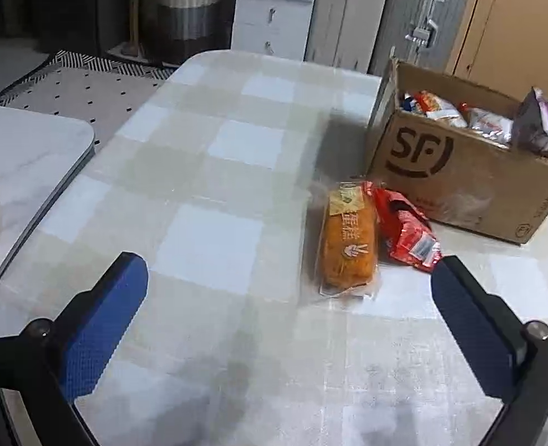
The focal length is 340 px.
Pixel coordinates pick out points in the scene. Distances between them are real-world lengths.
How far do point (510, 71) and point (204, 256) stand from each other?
2.399 m

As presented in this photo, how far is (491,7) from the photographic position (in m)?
1.469

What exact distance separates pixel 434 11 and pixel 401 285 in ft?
4.835

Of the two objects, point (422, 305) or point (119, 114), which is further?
point (119, 114)

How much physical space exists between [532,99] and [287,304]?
0.285 m

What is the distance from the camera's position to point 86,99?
1267mm

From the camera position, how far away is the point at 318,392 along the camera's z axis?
0.214 m

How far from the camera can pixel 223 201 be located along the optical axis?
321 millimetres

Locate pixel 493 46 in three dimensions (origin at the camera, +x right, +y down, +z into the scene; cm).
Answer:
(141.8, -106.3, 164.1)

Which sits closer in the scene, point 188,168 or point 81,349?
point 81,349

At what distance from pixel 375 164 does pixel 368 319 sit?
13.8cm

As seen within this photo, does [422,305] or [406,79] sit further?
[406,79]

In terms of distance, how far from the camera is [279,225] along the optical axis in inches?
12.28

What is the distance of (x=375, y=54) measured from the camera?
1435 millimetres

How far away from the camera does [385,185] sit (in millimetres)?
308

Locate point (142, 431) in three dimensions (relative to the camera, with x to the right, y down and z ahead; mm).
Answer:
(-83, 137, 177)

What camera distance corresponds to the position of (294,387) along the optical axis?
0.705ft

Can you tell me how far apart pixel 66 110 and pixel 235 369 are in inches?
55.63

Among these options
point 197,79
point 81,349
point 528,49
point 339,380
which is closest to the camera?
point 81,349

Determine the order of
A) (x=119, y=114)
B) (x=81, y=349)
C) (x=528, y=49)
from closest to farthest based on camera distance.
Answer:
1. (x=81, y=349)
2. (x=119, y=114)
3. (x=528, y=49)

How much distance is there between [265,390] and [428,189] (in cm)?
22.3

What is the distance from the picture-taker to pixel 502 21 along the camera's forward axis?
1.511 meters

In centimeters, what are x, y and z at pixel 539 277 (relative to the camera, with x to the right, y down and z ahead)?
(28.9, 7.7, 29.4)
